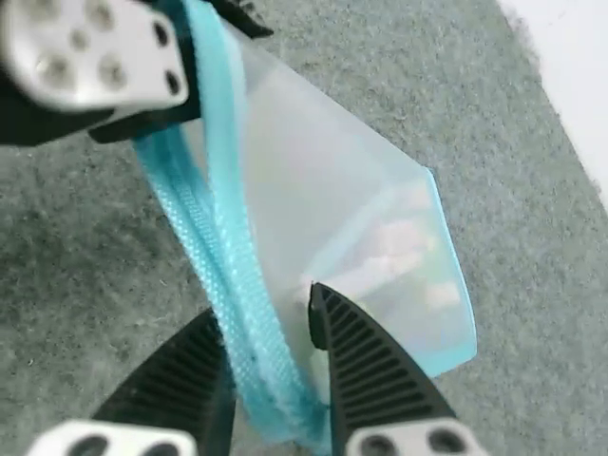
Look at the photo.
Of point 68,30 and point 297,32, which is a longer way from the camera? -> point 297,32
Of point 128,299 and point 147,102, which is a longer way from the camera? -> point 128,299
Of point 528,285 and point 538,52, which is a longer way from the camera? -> point 538,52
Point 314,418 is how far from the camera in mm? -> around 112 millimetres
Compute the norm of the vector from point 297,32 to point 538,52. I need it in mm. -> around 236 millimetres
